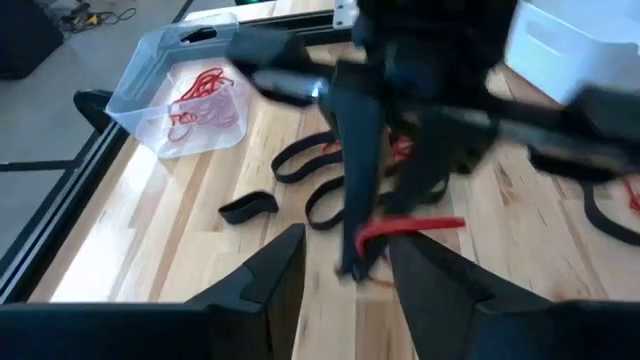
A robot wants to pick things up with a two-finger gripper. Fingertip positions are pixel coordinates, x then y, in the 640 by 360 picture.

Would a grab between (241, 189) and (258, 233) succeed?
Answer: Yes

